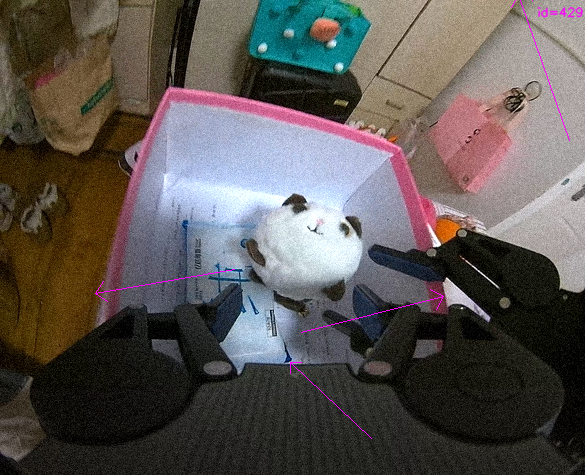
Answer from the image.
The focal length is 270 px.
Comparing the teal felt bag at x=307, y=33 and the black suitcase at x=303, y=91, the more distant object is the black suitcase.
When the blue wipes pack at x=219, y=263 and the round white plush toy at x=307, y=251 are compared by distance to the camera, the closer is the round white plush toy.
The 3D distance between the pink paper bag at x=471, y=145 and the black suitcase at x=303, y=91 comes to 60.5 centimetres.
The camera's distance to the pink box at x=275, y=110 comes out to 18.2 centimetres.
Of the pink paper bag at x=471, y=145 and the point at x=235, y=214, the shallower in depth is the point at x=235, y=214.
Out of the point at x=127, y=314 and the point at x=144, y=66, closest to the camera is the point at x=127, y=314.
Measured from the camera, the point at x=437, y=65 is 83.6 centimetres away.
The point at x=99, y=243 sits 73.3 centimetres from the camera.
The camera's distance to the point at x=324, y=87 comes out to 69.5 centimetres.
